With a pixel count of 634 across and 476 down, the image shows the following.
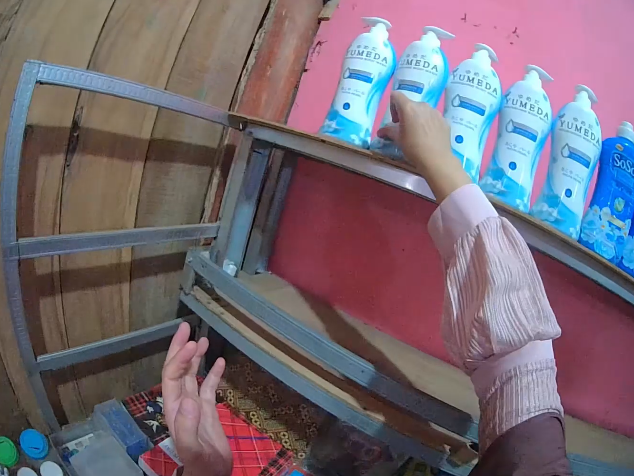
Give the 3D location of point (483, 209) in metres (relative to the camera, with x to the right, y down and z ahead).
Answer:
(0.172, -0.029, 0.266)

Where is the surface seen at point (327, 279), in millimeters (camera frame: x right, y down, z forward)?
(28, 108, 753)

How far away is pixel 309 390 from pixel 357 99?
0.47m

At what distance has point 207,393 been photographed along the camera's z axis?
0.857 feet

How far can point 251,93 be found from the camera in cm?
64.8

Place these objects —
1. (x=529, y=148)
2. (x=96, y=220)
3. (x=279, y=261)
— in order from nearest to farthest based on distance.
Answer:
1. (x=529, y=148)
2. (x=96, y=220)
3. (x=279, y=261)

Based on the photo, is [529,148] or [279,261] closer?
[529,148]

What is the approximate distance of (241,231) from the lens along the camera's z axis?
68.2 centimetres

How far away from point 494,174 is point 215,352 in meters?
0.80

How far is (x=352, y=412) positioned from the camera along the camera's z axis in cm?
39.1

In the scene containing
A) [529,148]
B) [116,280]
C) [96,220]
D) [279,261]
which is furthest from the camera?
[279,261]

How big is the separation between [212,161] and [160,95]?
0.28m

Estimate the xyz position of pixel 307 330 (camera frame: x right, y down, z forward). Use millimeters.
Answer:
(-13, 136, 416)

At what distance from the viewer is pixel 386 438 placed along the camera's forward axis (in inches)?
14.30

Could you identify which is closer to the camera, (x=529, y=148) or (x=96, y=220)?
(x=529, y=148)

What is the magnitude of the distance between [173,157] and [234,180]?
15.0 centimetres

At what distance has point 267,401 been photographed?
0.66 m

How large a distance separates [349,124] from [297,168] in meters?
0.34

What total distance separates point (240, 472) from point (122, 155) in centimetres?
64.5

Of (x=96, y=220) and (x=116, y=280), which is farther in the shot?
(x=116, y=280)

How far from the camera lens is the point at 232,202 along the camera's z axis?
2.022ft

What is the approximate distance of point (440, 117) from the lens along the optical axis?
327mm

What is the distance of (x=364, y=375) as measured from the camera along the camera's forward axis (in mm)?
371
